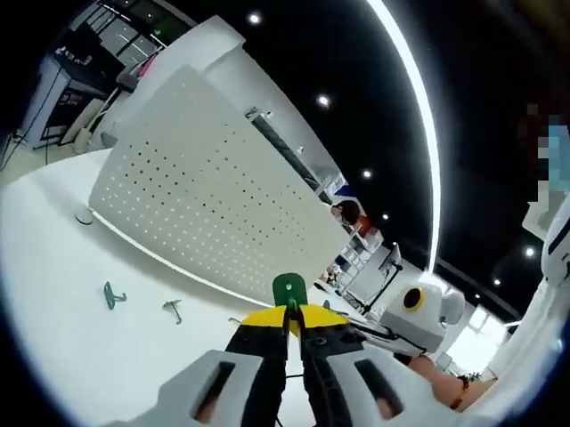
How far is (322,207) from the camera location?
53.8 cm

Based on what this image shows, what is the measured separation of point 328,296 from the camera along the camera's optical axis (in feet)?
4.766

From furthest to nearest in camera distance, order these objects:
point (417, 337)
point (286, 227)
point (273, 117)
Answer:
point (273, 117) → point (286, 227) → point (417, 337)

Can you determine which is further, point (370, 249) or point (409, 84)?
point (370, 249)

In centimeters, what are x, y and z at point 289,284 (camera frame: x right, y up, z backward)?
(0.0, -5.0, -13.5)

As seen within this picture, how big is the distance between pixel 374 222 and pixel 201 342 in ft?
18.131

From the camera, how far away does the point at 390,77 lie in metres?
1.509

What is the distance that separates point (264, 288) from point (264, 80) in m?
3.011

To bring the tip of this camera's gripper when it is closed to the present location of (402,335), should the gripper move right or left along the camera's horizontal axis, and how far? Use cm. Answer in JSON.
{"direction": "right", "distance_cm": 11.3}

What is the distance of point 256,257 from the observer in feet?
1.615

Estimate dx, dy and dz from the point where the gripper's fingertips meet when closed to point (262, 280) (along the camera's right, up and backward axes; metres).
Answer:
(-0.079, -0.137, -0.414)

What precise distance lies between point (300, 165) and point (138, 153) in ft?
8.802

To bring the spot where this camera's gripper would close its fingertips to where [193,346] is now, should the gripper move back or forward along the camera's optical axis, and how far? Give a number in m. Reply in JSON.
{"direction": "forward", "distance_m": 0.111}

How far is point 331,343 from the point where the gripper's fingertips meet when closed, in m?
0.066

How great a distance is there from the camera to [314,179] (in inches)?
114.32

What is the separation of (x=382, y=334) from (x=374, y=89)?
2.651 m

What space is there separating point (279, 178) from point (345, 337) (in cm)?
40.1

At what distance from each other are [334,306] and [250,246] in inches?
42.90

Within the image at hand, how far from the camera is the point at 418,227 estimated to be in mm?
3799

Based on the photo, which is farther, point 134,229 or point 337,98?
point 337,98

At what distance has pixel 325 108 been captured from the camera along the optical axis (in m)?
2.740

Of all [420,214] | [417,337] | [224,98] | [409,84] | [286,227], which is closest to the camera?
[417,337]

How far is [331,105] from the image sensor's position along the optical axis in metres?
2.597

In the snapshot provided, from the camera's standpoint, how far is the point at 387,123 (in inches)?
86.44

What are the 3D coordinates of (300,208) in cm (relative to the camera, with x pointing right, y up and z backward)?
(2.9, 2.5, -50.1)

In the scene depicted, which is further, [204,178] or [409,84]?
[409,84]

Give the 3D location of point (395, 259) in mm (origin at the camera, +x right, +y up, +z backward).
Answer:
(1307, -511, -2018)
